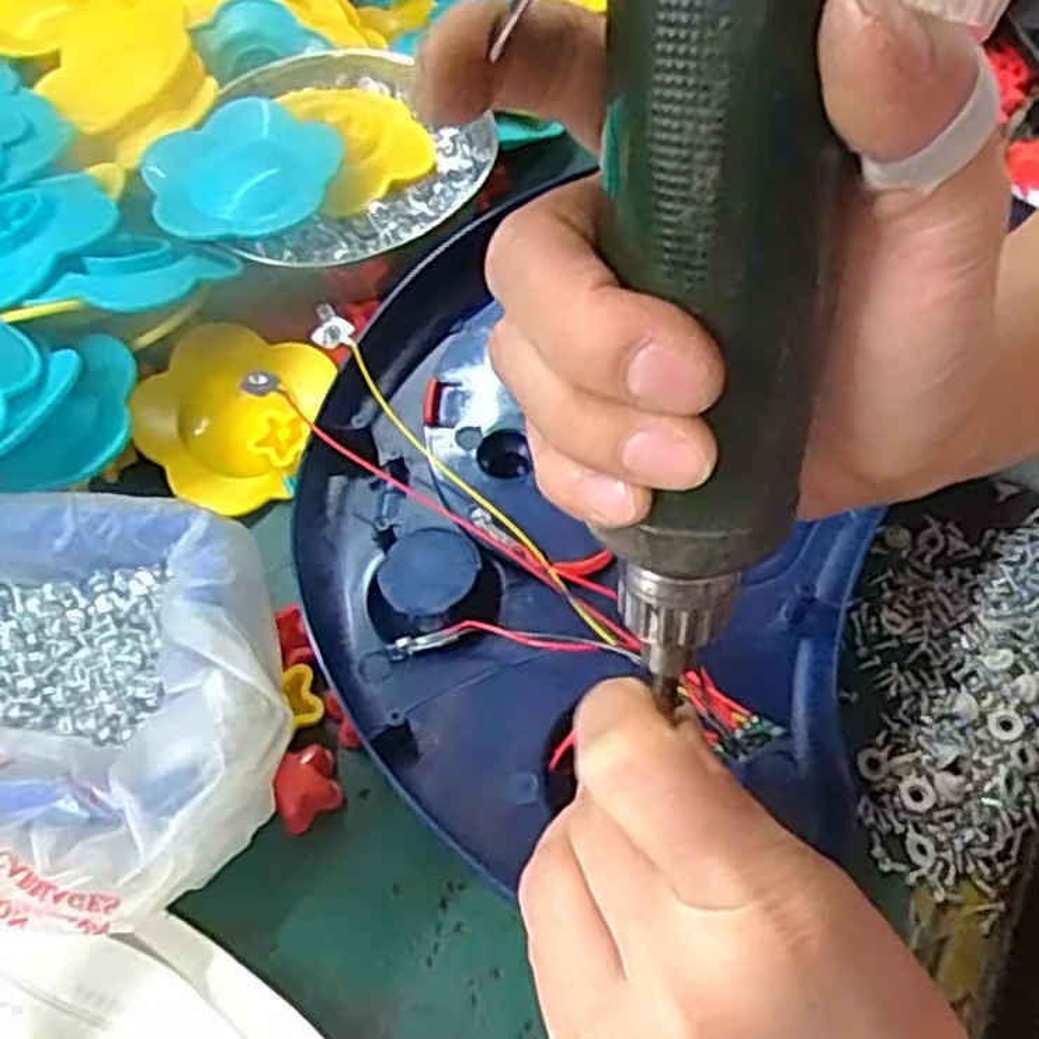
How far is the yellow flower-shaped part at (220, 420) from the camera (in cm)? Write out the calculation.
Opposite edges: (252, 330), (189, 502)
True span ~ 7.1 cm
Span in the image = sqrt((252 - 189)**2 + (502 - 330)**2) = 183 px
Focal length ~ 960 px
Depth = focal length * true span / span in the image = 960 * 7.1 / 183 = 37.2 cm
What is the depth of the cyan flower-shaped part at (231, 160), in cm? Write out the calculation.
Opposite edges: (141, 166), (340, 166)
True span ~ 7.9 cm
Span in the image = 340 - 141 = 199 px
Depth = focal length * true span / span in the image = 960 * 7.9 / 199 = 38.1 cm
